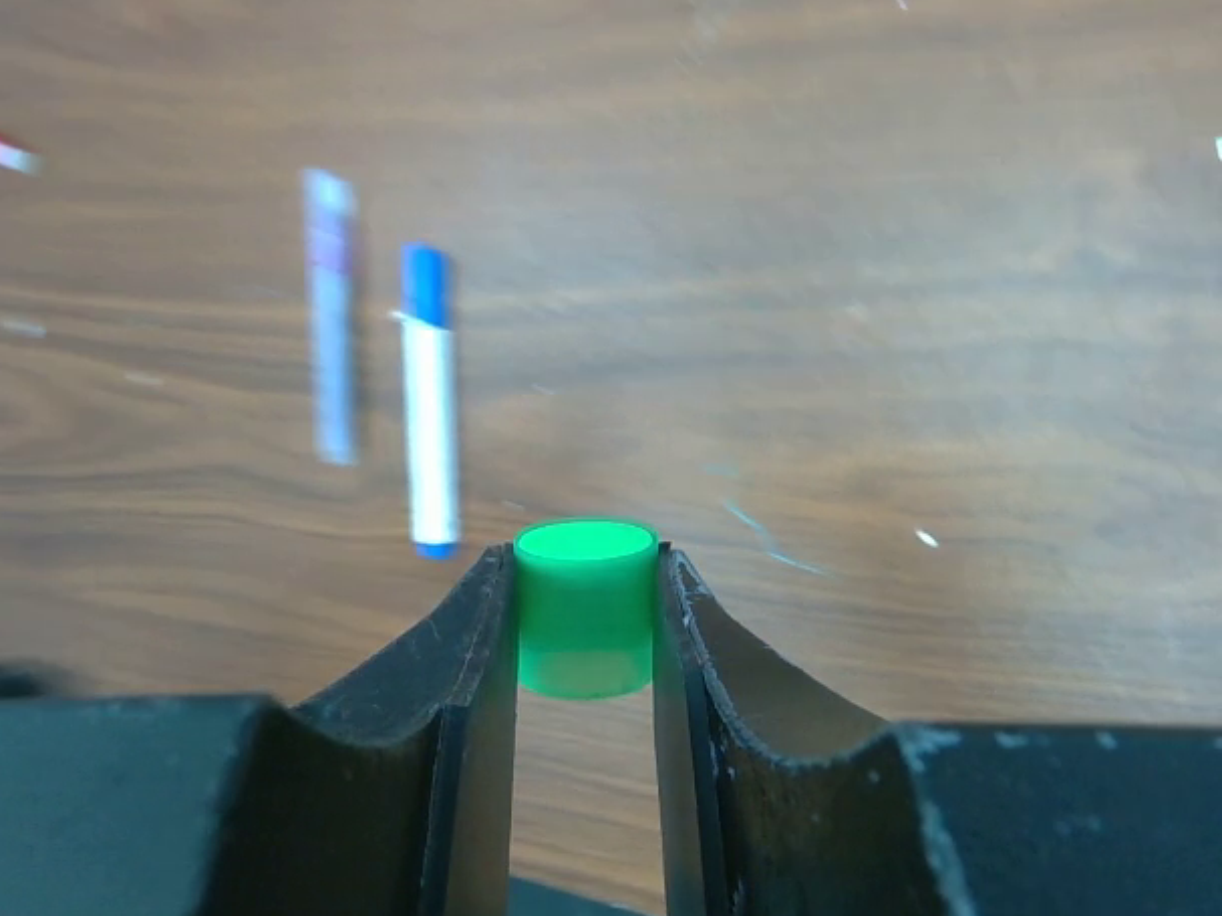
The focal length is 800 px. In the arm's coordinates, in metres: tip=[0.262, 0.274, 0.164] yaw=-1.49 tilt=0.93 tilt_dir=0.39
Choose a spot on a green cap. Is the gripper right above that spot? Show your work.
Green cap: at (584, 570)
Where the gripper would land: (586, 566)
Gap right in the image ≈ 0.006 m
Gap up in the image ≈ 0.002 m
Image right, in the arm's axes = (cos(yaw), sin(yaw)) = (cos(-1.49), sin(-1.49)) = (0.081, -0.997)
Image up, in the arm's axes = (-sin(yaw), cos(yaw)) = (0.997, 0.081)
Move = gap right · image right + gap up · image up = 0.006 · (0.081, -0.997) + 0.002 · (0.997, 0.081) = (0.002, -0.006) m
Goal = tip + move = (0.262, 0.274) + (0.002, -0.006) = (0.264, 0.268) m
Length of the move = √(0.002² + (-0.006)²) = 0.006 m
Lined up (within 0.02 m)? 0.006 < 0.02, so yes
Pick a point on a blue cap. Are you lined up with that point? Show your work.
Blue cap: at (423, 262)
Where the gripper would land: (586, 566)
Gap right in the image ≈ -0.121 m
Gap up in the image ≈ 0.099 m
Image right, in the arm's axes = (cos(yaw), sin(yaw)) = (cos(-1.49), sin(-1.49)) = (0.081, -0.997)
Image up, in the arm's axes = (-sin(yaw), cos(yaw)) = (0.997, 0.081)
Move = gap right · image right + gap up · image up = -0.121 · (0.081, -0.997) + 0.099 · (0.997, 0.081) = (0.089, 0.129) m
Goal = tip + move = (0.262, 0.274) + (0.089, 0.129) = (0.351, 0.403) m
Length of the move = √(0.089² + 0.129²) = 0.157 m
Lined up (within 0.02 m)? 0.157 ≥ 0.02, so no
